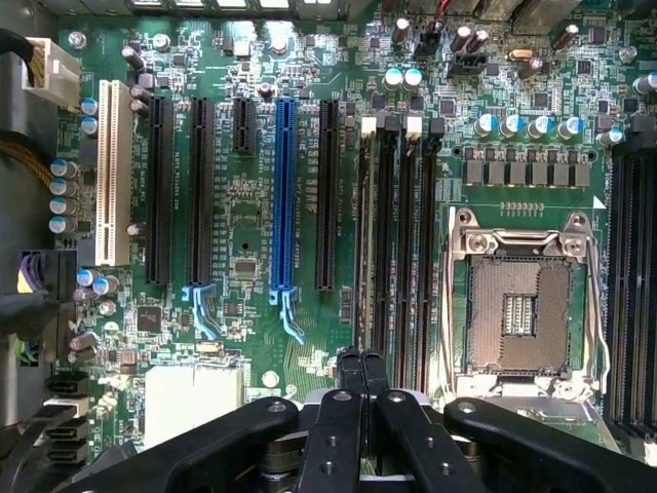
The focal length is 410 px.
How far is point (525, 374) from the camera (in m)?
0.195
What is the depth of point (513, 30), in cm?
19.4
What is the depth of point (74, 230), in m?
0.198
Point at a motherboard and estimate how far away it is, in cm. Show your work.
Position in the image: (288, 192)
Endpoints: (57, 234), (608, 222)
Size in pixels = sqrt((608 - 57)**2 + (234 - 222)**2) = 551 px
Real size ~ 27.1 cm
Depth = focal length * real size / size in pixels = 410 * 27.1 / 551 = 20.2 cm
